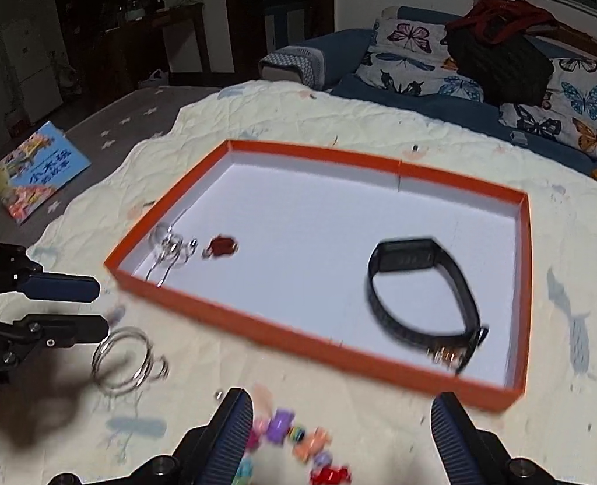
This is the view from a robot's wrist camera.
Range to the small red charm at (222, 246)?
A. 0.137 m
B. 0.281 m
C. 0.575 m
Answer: B
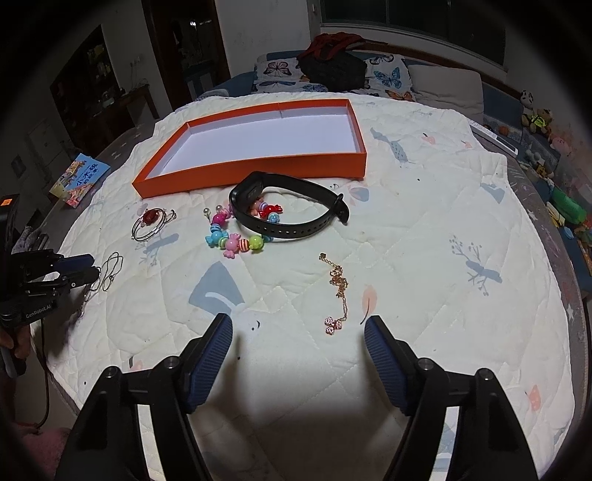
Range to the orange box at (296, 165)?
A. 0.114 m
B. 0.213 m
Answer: B
